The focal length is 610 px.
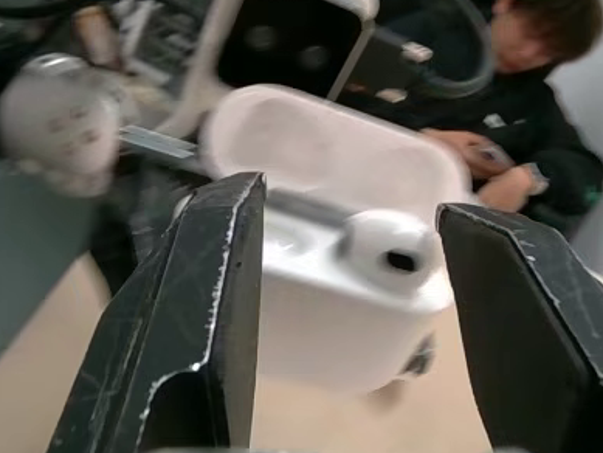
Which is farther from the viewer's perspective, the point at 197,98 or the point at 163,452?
the point at 197,98

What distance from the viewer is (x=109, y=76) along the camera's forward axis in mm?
277

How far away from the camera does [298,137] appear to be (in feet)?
0.58

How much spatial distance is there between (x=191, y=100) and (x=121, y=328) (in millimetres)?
151

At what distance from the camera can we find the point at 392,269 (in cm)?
12.6

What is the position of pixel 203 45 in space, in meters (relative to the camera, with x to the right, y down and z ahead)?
(-0.031, -0.058, 0.193)

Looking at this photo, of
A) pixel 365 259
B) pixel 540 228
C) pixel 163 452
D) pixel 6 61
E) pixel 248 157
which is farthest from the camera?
pixel 6 61

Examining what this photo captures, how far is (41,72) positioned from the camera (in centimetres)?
27.8

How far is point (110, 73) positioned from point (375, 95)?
13.4 centimetres

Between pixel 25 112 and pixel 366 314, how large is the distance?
22.0cm

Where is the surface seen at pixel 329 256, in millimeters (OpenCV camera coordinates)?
(6, 6, 128)

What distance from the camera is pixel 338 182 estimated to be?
0.576ft

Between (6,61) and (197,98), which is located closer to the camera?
(197,98)

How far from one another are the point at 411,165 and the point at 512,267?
0.10m

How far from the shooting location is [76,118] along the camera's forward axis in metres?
0.27

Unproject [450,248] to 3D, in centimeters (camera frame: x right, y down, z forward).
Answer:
(2.4, 0.4, 10.0)

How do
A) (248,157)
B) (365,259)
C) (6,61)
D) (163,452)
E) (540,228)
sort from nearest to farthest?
(163,452) < (540,228) < (365,259) < (248,157) < (6,61)

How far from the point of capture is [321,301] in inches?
4.93

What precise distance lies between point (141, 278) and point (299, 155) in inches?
4.47

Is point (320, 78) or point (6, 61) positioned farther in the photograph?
point (6, 61)

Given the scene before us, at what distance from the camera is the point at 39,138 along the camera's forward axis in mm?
282

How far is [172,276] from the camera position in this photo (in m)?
0.07
